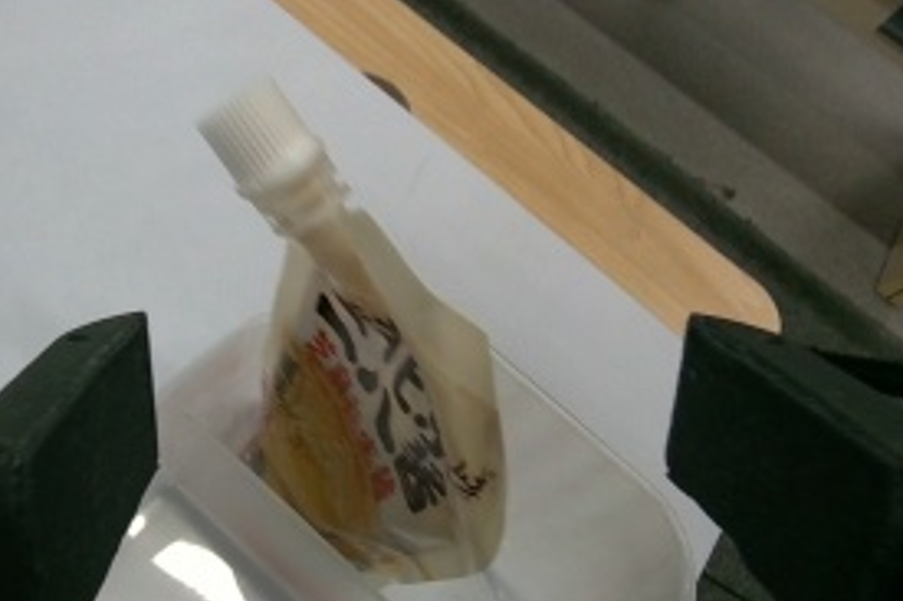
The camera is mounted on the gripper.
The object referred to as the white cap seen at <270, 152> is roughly 26 mm long.
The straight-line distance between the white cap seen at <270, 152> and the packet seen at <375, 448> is 77 mm.
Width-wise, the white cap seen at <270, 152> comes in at 17 mm.
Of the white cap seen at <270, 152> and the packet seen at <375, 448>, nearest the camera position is the white cap.
